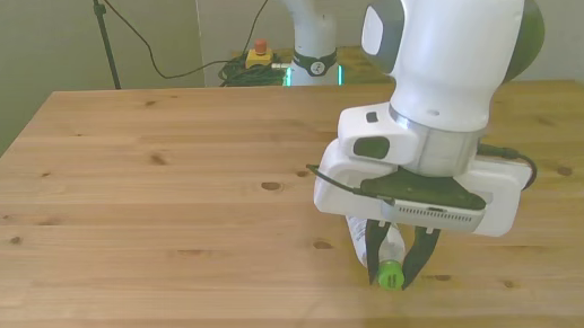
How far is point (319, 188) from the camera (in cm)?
45.2
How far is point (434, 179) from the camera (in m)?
0.416
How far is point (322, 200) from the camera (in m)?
0.459
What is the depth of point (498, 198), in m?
0.430
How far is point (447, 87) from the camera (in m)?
0.364
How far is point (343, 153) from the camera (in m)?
0.418
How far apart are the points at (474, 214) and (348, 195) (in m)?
0.126
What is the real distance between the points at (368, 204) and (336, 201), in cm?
3.3
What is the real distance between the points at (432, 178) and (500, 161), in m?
0.074
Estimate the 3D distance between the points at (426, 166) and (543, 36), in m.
0.188
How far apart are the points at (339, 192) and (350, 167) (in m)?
0.033
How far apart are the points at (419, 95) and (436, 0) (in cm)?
8.0
